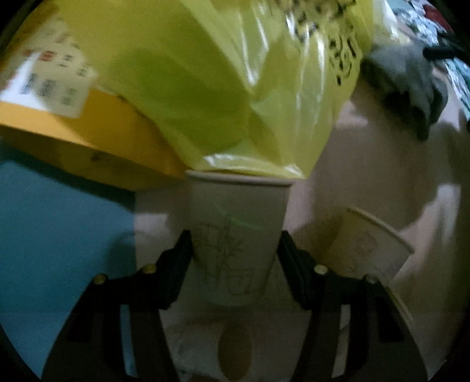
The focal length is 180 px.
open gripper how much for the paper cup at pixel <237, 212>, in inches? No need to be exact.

Something like 2 in.

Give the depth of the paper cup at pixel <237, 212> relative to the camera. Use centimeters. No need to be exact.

It's about 9 cm away.

